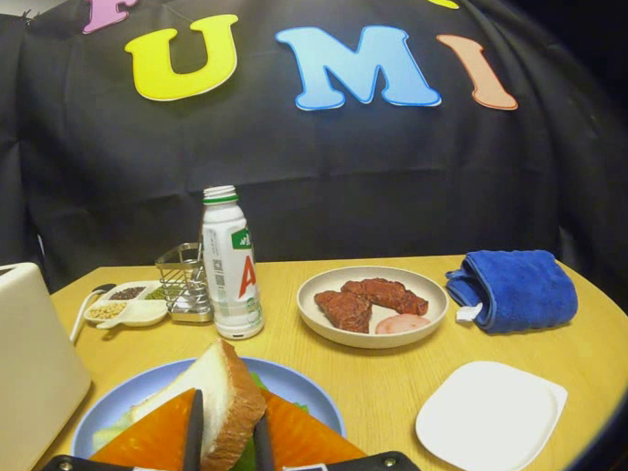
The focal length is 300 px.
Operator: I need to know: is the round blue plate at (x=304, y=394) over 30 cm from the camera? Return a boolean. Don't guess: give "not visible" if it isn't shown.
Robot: False
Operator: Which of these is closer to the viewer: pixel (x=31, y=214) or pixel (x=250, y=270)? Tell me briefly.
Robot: It looks like pixel (x=250, y=270) is nearer.
